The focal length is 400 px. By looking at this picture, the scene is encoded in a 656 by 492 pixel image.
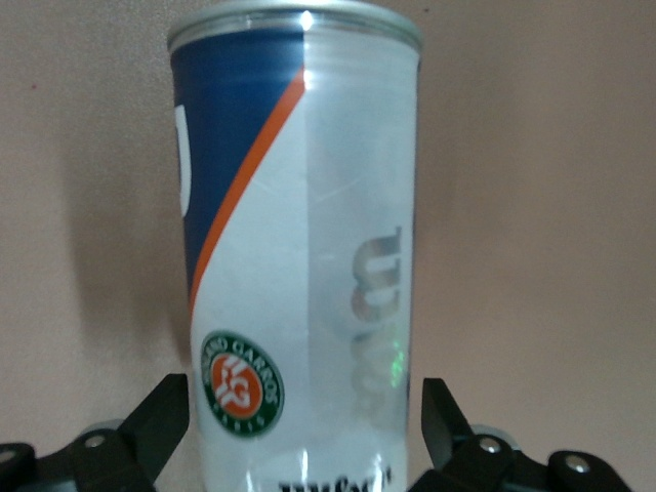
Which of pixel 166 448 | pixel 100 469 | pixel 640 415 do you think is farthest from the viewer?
pixel 640 415

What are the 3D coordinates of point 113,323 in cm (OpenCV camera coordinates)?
(-8.7, 2.9, 15.7)

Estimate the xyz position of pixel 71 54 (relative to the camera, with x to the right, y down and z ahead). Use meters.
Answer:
(-0.091, -0.069, 0.139)

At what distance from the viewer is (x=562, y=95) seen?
190mm

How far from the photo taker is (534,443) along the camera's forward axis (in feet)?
0.732

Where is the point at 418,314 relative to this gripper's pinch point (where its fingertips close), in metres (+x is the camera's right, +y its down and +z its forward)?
(0.052, -0.032, 0.026)

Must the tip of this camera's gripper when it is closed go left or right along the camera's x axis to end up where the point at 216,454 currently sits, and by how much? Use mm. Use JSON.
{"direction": "left", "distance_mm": 23}

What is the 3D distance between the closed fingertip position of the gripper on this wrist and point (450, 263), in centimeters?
9.1

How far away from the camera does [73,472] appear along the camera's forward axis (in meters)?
0.094

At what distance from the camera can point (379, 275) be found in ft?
0.345

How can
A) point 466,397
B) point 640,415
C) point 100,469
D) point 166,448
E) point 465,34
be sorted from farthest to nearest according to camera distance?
point 640,415 > point 466,397 > point 465,34 > point 166,448 > point 100,469

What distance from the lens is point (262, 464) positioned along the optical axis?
0.353 feet

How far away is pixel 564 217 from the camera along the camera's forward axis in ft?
0.663

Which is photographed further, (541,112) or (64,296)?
(541,112)

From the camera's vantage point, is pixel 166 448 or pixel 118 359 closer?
pixel 166 448

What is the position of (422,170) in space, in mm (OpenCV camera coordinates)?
(41, -36, 179)

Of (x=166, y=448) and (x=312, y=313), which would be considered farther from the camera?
(x=166, y=448)

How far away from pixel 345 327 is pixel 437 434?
0.193 ft

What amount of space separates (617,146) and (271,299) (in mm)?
204

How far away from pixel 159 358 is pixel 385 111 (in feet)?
0.436

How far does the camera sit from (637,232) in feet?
0.708

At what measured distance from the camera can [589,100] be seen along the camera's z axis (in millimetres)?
194

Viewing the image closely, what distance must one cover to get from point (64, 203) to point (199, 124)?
0.082 m

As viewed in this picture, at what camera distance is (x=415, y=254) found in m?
0.185

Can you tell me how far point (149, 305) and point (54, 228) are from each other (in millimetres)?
44

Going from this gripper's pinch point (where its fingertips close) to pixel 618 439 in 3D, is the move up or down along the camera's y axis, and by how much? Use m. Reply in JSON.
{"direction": "down", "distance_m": 0.052}

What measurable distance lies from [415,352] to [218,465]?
0.109 metres
